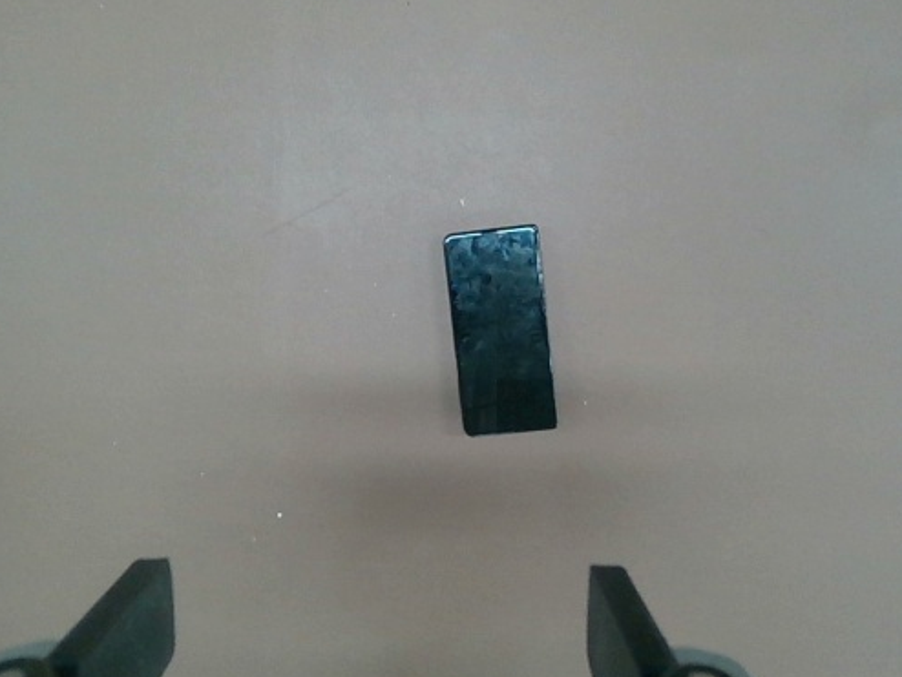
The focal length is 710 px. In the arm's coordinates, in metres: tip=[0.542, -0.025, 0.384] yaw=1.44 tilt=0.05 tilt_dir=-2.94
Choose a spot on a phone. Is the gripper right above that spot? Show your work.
Phone: at (501, 333)
Going straight down, the gripper lands at: (423, 367)
Offset right in the image ≈ 0.060 m
Offset up in the image ≈ 0.026 m
Image right, in the arm's axes = (cos(yaw), sin(yaw)) = (cos(1.44), sin(1.44)) = (0.130, 0.991)
Image up, in the arm's axes = (-sin(yaw), cos(yaw)) = (-0.991, 0.130)
Move = offset right × image right + offset up × image up = 0.060 × (0.130, 0.991) + 0.026 × (-0.991, 0.130) = (-0.018, 0.063) m
Goal = tip + move = (0.542, -0.025) + (-0.018, 0.063) = (0.524, 0.038) m
Length of the move = √((-0.018)² + 0.063²) = 0.066 m
Lined up (within 0.02 m)? 0.066 ≥ 0.02, so no
